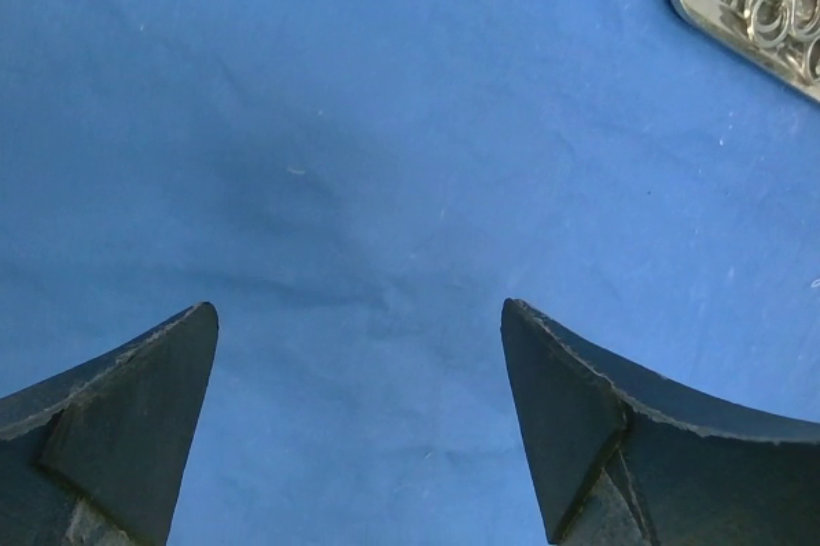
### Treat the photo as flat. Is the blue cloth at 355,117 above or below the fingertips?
above

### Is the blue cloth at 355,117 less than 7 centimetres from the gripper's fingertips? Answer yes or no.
no

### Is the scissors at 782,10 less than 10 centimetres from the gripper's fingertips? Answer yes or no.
no

